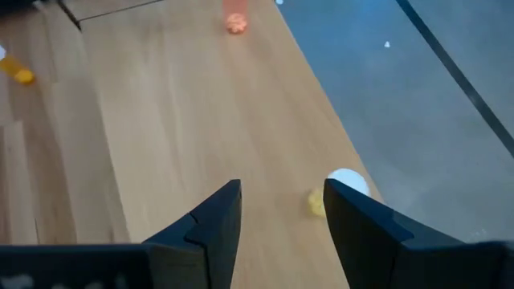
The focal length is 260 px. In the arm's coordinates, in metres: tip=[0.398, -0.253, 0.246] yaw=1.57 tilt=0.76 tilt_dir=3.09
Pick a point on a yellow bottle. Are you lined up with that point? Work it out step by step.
Yellow bottle: at (316, 203)
Where the gripper would land if lowered straight down: (268, 219)
Gap right in the image ≈ 0.038 m
Gap up in the image ≈ 0.012 m
Image right, in the arm's axes = (cos(yaw), sin(yaw)) = (cos(1.57), sin(1.57)) = (0.001, 1.000)
Image up, in the arm's axes = (-sin(yaw), cos(yaw)) = (-1.000, 0.001)
Move = gap right × image right + gap up × image up = 0.038 × (0.001, 1.000) + 0.012 × (-1.000, 0.001) = (-0.012, 0.038) m
Target = tip + move = (0.398, -0.253) + (-0.012, 0.038) = (0.386, -0.215) m
Length of the move = √((-0.012)² + 0.038²) = 0.040 m
Lined up (within 0.02 m)? 0.040 ≥ 0.02, so no
